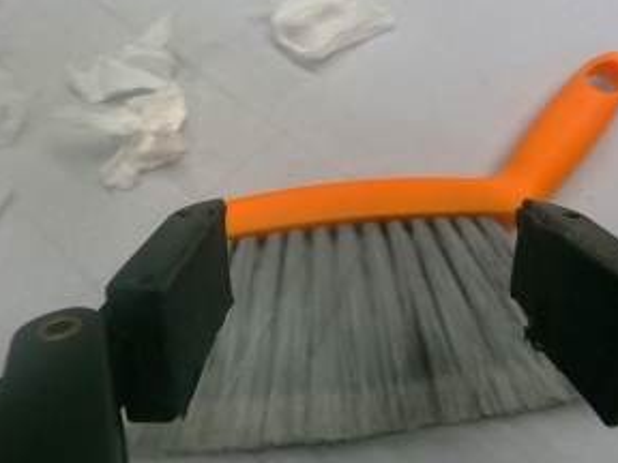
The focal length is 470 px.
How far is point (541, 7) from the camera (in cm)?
24.2
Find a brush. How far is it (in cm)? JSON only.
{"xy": [370, 346], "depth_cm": 13.6}
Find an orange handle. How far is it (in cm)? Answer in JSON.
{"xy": [576, 116], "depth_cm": 18.5}
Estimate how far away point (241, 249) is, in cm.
15.3
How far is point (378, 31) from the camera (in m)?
0.225
